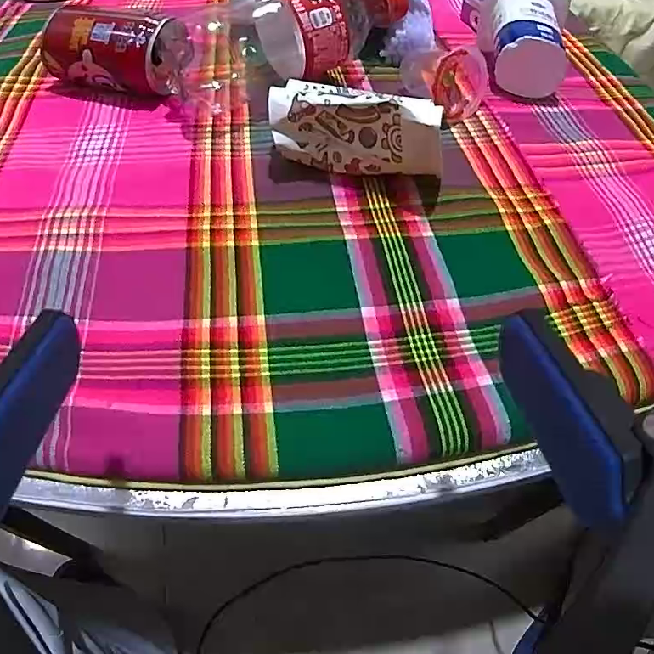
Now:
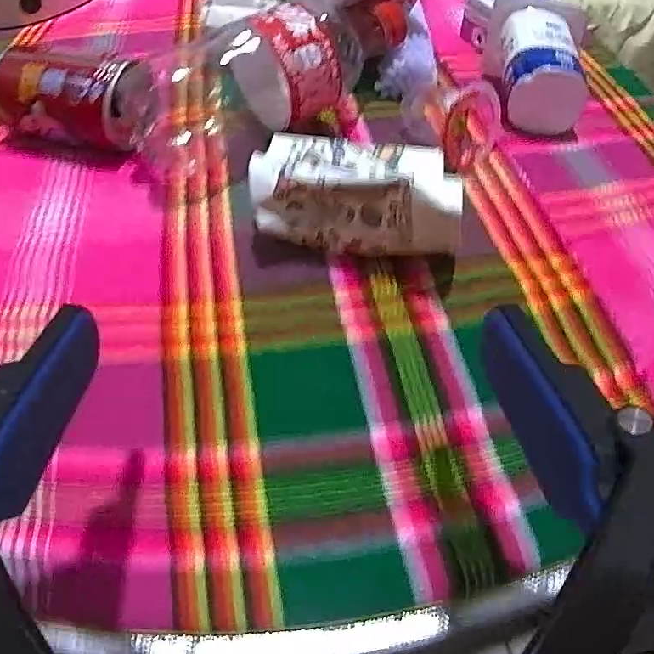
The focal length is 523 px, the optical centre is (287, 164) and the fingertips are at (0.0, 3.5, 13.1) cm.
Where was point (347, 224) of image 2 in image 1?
[348, 145]
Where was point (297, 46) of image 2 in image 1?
[312, 8]
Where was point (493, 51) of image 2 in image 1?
[485, 29]
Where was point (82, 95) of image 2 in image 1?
[129, 43]
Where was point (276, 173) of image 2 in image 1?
[290, 99]
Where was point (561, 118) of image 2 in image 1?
[544, 84]
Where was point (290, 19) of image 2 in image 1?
out of view
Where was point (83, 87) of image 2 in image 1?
[129, 36]
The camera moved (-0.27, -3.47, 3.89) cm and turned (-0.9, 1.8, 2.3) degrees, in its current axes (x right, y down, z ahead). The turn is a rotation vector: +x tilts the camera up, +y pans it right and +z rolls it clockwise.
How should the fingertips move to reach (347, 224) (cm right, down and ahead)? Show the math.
In image 1: (348, 145)
Lens distortion: small
With the camera's turn undone = (348, 145) rotated by (0.9, -1.8, -2.3) degrees = (330, 135)
Parallax in y = 135 - 224 = -89 px
Pixels from centre = 135 - 164 = -29 px
Depth = (focal length * move down - pixels from centre * move ahead) / parallax = (523 * (-3.47) - (-29) * 3.89) / (-89) = (-1814.81 - (-112.81)) / (-89) = -1702 / (-89) = 19.1 cm
Right of the camera = (x - centre x) * depth / focal length = (347 - 287) * 19.1 / 523 = 2.2 cm
Down from the camera = (y - centre y) * depth / focal length = (224 - 164) * 19.1 / 523 = 2.2 cm
Offset = (right, down, depth) - fingertips = (2.2, 2.2, 19.1) - (0.0, 3.5, 13.1) = (2.2, -1.3, 6.0) cm
Would closing now pinch that exact spot? no
